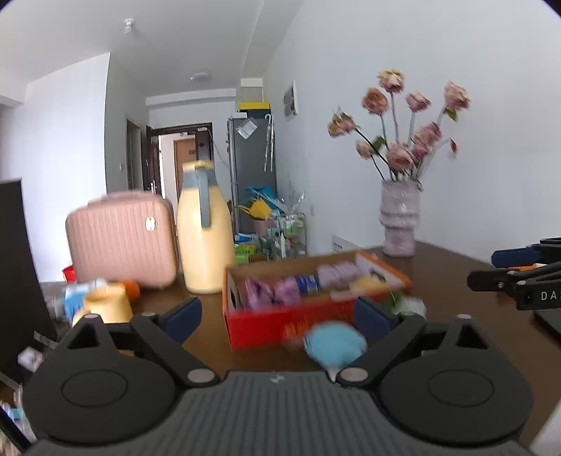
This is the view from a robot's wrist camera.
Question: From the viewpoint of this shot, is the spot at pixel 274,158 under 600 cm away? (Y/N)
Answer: Y

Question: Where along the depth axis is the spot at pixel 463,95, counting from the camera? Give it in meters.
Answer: approximately 0.476 m

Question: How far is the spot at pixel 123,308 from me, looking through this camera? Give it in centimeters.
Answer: approximately 40.9 cm

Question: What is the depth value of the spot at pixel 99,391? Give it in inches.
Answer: approximately 1.7 in

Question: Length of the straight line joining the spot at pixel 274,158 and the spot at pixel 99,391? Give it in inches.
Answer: approximately 127.0 in

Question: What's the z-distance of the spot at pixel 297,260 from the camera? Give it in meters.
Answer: approximately 0.597 m

